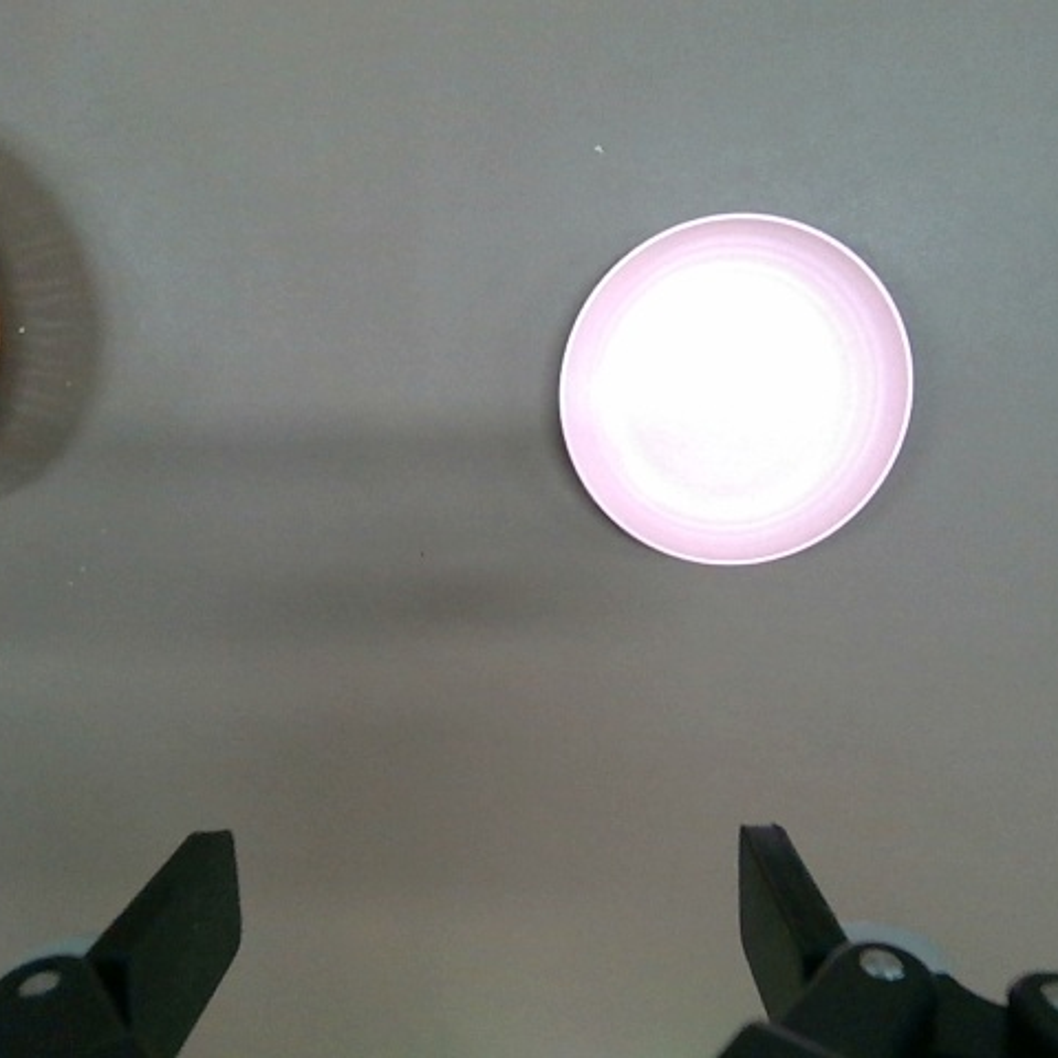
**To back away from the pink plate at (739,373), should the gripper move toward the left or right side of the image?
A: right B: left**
B: left

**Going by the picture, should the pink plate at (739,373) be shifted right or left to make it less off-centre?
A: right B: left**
B: left

